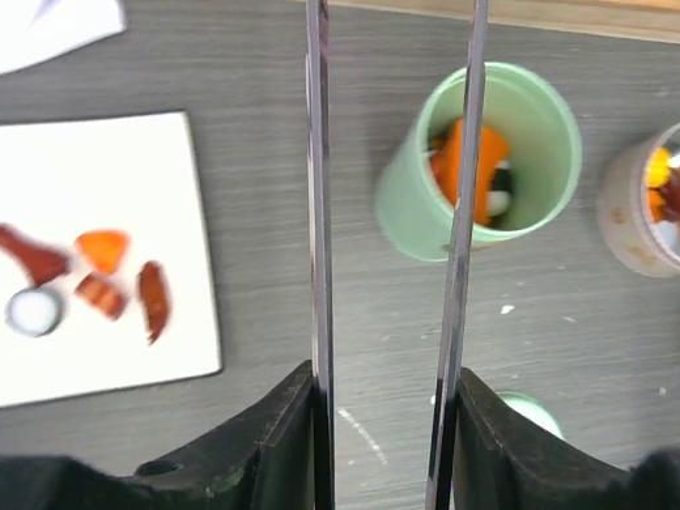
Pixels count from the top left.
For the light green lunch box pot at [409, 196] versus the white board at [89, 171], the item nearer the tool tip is the light green lunch box pot.
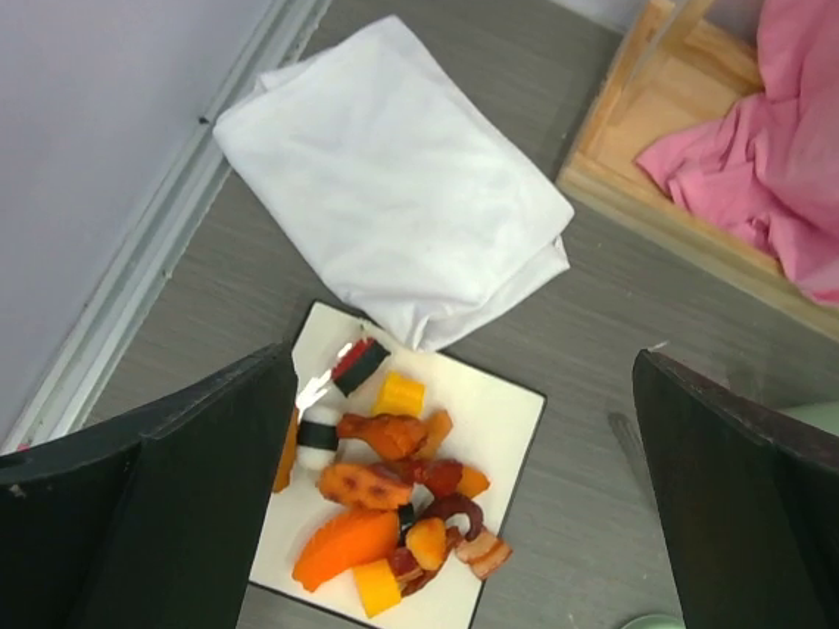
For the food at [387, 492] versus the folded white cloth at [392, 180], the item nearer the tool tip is the food.
